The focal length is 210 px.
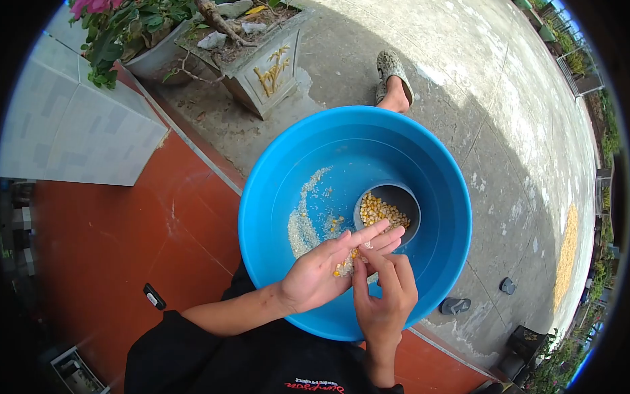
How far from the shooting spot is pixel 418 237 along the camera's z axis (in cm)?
39.5

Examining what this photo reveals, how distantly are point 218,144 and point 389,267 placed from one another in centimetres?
85.4

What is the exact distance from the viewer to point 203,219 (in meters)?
0.546

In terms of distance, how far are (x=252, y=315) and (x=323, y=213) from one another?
0.823 feet

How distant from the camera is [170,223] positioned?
1.774ft

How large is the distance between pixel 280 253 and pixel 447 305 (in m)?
1.037

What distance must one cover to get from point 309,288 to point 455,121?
113.0 centimetres

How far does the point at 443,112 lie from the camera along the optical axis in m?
0.878

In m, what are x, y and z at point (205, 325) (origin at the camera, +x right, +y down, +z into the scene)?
(-0.184, 0.215, 0.261)

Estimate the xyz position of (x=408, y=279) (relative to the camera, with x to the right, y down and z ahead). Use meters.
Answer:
(0.117, 0.101, 0.224)

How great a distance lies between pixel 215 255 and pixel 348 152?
470 mm

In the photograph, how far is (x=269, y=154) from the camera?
0.318 meters

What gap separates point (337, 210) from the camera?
17.02 inches

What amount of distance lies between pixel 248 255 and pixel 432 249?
338 millimetres

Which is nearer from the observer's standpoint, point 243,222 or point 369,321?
point 369,321

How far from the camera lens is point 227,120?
32.67 inches

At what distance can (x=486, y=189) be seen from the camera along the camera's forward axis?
35.17 inches

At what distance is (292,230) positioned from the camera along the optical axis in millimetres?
436

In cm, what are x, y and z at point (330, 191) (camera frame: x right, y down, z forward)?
(3.2, -1.1, 43.9)
